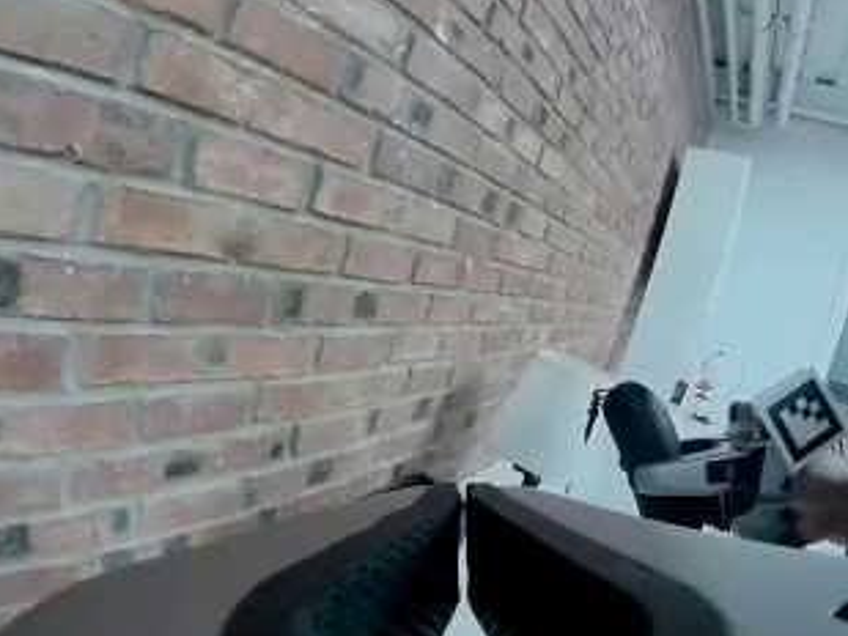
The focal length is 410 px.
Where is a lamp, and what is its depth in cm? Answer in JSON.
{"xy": [539, 423], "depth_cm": 64.5}
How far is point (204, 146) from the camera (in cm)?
29.6
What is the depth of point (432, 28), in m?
0.444
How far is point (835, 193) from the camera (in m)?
2.078
